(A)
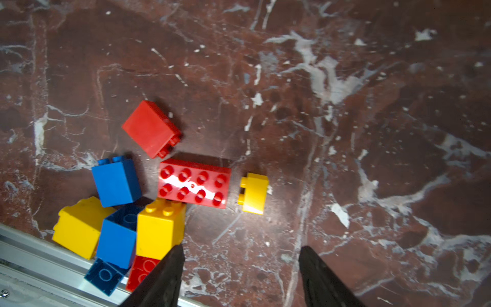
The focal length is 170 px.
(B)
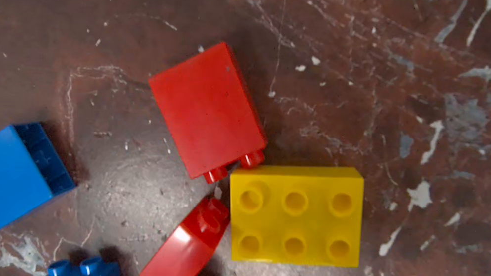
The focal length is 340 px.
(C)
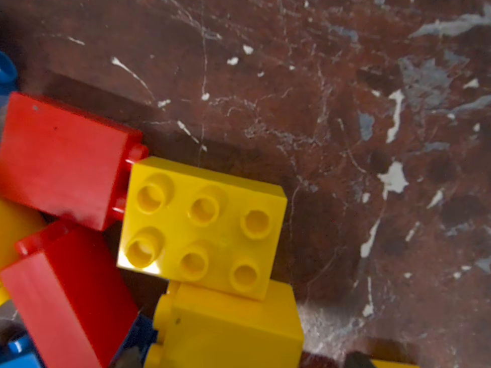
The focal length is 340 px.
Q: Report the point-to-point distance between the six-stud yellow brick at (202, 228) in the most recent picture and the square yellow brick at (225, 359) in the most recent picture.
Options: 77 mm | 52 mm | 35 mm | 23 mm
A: 35 mm
